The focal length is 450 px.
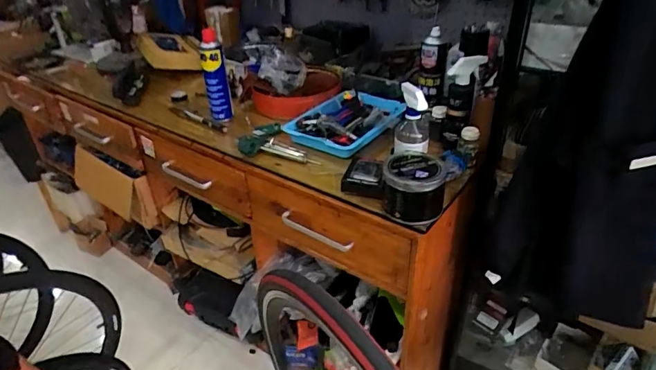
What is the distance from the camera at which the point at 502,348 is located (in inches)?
52.75

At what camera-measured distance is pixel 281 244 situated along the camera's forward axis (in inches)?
46.93

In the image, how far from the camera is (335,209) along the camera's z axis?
1.003 meters

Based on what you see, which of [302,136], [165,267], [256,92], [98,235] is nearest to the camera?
[302,136]

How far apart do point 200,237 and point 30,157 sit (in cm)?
151.5

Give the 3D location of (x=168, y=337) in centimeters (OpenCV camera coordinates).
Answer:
(-59.5, 56.7, 166.9)

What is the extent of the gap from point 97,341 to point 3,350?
1032 mm

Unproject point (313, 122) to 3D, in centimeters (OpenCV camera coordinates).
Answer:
(-4.0, -16.8, 120.0)

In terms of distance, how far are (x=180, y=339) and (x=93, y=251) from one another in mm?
759

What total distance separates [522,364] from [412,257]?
0.655 m

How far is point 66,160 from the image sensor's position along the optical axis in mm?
2047

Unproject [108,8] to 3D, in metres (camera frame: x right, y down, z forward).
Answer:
(-0.805, -0.648, 1.644)

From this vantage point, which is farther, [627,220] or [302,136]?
[302,136]

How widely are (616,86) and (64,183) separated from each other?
2183 millimetres

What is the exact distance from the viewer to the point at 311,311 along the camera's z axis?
47.4 centimetres

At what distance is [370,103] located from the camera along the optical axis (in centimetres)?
135.3

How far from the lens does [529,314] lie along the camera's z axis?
52.27 inches

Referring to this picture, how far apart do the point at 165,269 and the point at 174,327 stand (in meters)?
0.287

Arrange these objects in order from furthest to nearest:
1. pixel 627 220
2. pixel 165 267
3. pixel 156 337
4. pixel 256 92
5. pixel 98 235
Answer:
pixel 98 235, pixel 165 267, pixel 156 337, pixel 256 92, pixel 627 220

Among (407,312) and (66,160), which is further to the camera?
(66,160)

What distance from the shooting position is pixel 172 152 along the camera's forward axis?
4.267 feet

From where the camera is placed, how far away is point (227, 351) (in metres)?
1.615

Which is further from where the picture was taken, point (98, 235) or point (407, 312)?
point (98, 235)
